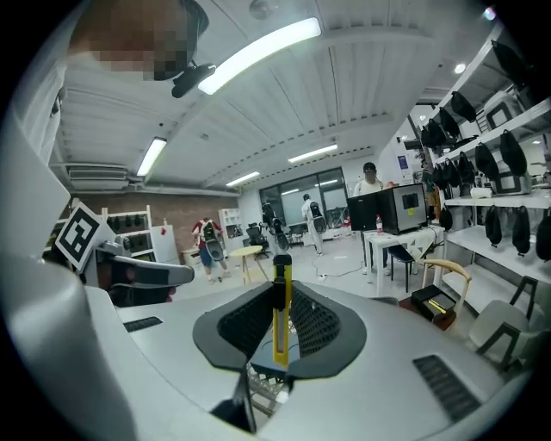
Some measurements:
How far back from the spot at (353,145) is the spot at (238,237) along the optical axis?
[1] 2.9 feet
[2] 4.8 feet
[3] 8.0 feet
[4] 1.7 feet

2

Could you estimate how far the spot at (234,147) is from the camera?
[1] 8.6 feet
[2] 14.1 feet
[3] 3.2 feet
[4] 5.3 feet

1

The spot at (311,274) closer than the spot at (301,242)?
[1] No
[2] Yes

2

How far is the spot at (371,170) from where the picture was taken?
[1] 3.6 feet
[2] 7.0 feet
[3] 5.0 feet

3

Please compute the straight-line distance between the spot at (301,242) and the spot at (371,170).
[1] 6.5 feet
[2] 20.9 feet
[3] 3.6 feet
[4] 11.7 feet

4

Need depth of the spot at (318,185) from the camera.
[1] 15.3 feet
[2] 7.0 feet

1

